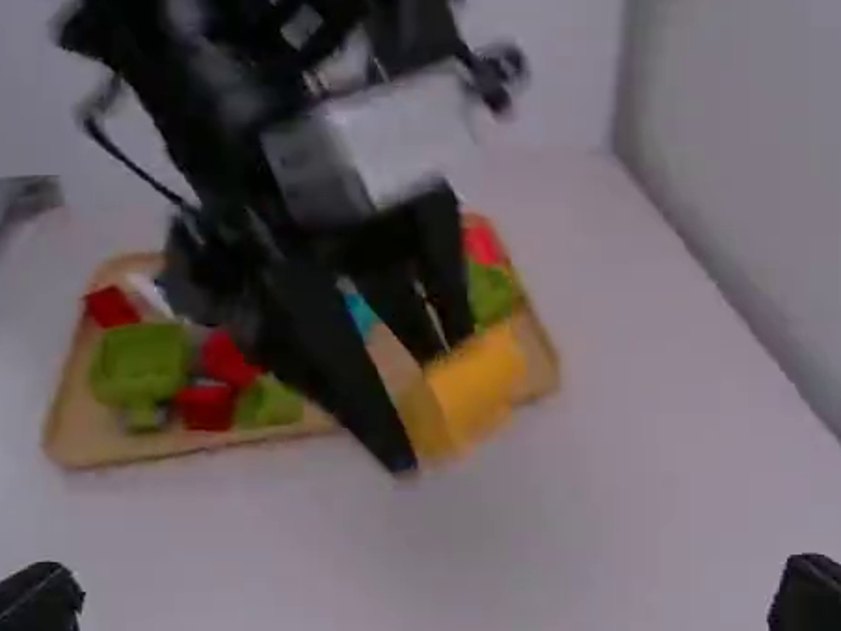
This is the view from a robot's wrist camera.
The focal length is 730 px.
The distance from the fingertips to the yellow block is 117 millimetres.
